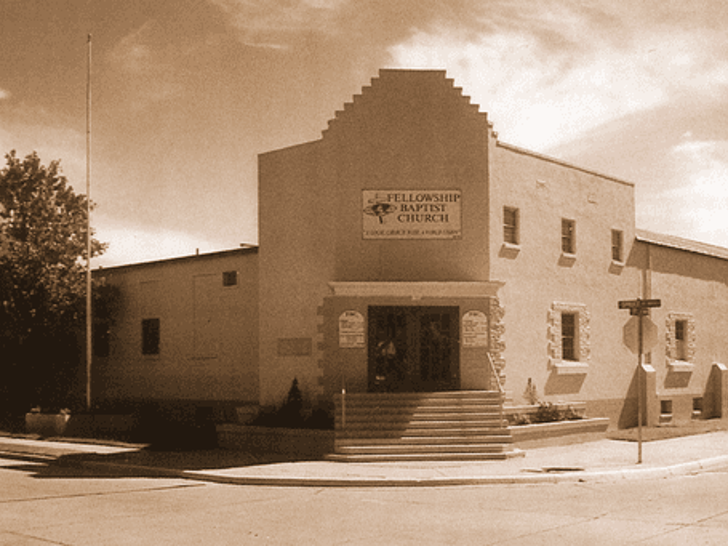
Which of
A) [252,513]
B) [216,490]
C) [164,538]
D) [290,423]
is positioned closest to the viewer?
[164,538]

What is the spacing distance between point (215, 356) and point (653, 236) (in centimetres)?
1753

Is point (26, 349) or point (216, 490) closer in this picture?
point (216, 490)

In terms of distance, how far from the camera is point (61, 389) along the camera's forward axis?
30.1 metres

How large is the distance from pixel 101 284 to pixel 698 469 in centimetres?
2124

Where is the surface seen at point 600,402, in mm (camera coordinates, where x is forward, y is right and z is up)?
(24980, 7175, -3928)

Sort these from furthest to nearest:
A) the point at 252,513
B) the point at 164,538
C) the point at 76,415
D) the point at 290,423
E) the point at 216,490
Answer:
1. the point at 76,415
2. the point at 290,423
3. the point at 216,490
4. the point at 252,513
5. the point at 164,538

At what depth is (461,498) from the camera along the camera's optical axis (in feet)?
43.4

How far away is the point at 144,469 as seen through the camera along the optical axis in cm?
1720

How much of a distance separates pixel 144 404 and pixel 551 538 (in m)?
21.3

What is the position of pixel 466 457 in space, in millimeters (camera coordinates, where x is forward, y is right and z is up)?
(17740, 2187, -3928)

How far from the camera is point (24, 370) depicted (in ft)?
96.0

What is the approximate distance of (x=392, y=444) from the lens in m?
18.3

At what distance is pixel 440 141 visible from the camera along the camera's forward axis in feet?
69.3

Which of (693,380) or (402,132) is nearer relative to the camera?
(402,132)

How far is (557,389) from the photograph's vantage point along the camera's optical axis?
77.3 ft

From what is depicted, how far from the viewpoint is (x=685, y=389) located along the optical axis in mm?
28576

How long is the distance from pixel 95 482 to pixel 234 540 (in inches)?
274

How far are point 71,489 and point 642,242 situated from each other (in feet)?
63.7

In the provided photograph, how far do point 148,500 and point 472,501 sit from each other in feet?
16.8

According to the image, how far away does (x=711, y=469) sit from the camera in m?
16.6

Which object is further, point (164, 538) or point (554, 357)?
point (554, 357)

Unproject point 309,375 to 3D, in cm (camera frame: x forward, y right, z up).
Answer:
(2182, -141, -266)
